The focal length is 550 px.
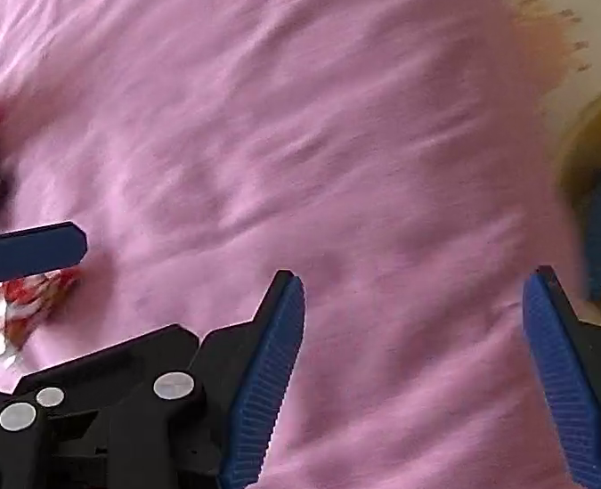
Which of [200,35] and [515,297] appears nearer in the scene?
[515,297]

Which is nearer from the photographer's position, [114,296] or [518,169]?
[518,169]

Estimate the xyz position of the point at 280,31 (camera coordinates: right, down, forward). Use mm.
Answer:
(-16, -136, 336)

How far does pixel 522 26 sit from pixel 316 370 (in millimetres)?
712

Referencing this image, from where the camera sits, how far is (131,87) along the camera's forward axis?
15.58 inches

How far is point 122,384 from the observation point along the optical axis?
0.442 feet

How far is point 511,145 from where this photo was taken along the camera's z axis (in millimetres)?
278

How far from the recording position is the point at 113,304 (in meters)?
0.368

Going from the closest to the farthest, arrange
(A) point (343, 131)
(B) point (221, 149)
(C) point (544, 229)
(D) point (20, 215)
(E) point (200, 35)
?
1. (C) point (544, 229)
2. (A) point (343, 131)
3. (B) point (221, 149)
4. (E) point (200, 35)
5. (D) point (20, 215)

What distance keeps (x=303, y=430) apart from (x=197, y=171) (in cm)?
17.2

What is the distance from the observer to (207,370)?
0.095m

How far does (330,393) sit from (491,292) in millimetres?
99

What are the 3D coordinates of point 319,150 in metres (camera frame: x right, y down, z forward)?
(0.010, -0.054, 0.310)

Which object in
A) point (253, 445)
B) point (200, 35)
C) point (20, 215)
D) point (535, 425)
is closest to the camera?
point (253, 445)

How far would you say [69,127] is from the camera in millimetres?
429

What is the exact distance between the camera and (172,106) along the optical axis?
1.214ft

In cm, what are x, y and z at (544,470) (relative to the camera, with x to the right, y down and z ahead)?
(11.0, 11.5, 23.1)

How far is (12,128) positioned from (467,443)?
1.575 ft

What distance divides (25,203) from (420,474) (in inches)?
15.20

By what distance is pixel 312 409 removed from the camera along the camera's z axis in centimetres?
28.6

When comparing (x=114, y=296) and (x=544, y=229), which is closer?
(x=544, y=229)

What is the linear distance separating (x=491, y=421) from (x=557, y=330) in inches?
6.59

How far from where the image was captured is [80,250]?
0.222m
